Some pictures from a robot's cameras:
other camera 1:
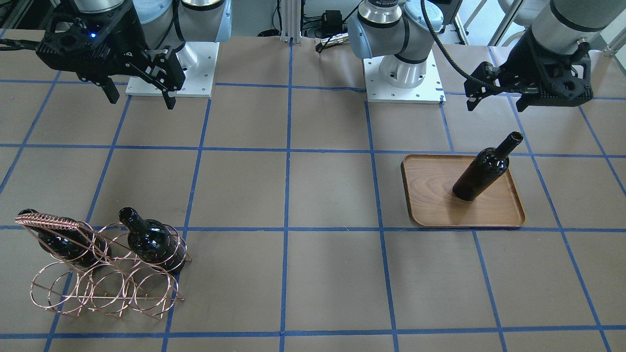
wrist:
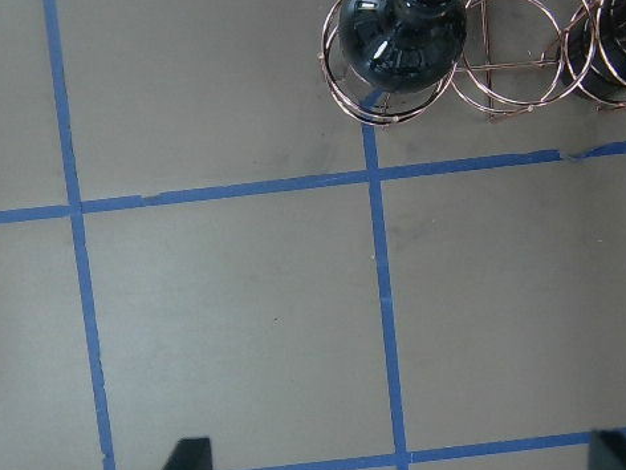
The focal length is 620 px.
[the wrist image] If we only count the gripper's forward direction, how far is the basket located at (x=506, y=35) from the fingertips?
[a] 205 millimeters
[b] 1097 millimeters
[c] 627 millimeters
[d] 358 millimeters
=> d
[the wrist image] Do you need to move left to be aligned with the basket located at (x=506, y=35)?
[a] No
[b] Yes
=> a
